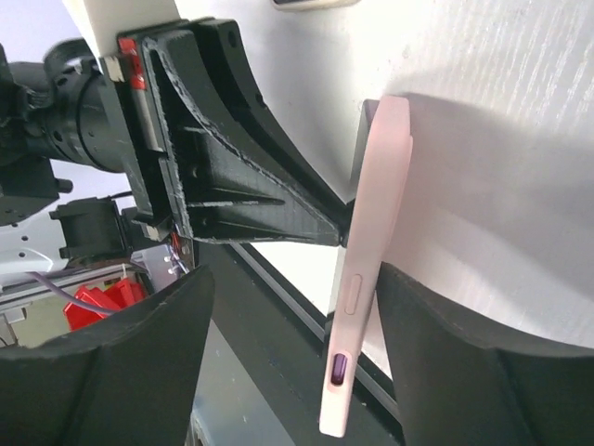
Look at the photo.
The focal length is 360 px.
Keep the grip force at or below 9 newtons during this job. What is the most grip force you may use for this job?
I may use at most 9 newtons of grip force.
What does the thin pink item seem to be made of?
Plastic or silicone
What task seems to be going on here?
Handling a thin pink item
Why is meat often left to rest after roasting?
Resting lets the juices settle so that less runs out when the meat is cut.
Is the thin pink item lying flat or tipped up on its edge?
It appears to be tipped up on its edge.
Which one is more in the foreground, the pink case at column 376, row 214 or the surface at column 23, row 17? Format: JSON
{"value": "pink case at column 376, row 214"}
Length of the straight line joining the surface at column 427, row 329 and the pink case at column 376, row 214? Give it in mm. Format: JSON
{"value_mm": 38}
